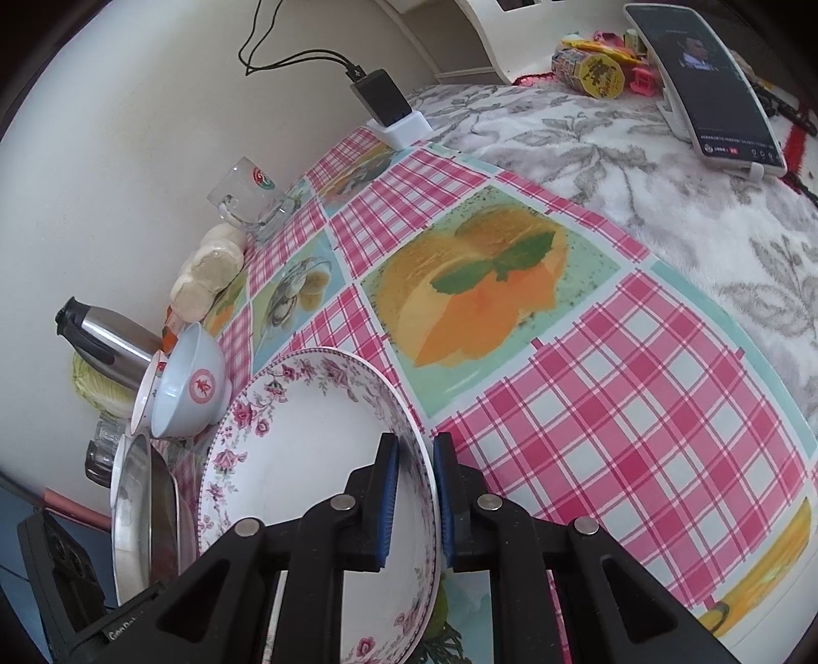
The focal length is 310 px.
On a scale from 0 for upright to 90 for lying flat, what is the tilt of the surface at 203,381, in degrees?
17°
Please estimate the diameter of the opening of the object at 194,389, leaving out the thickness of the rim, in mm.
108 mm
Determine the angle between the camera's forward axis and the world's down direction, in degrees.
45°
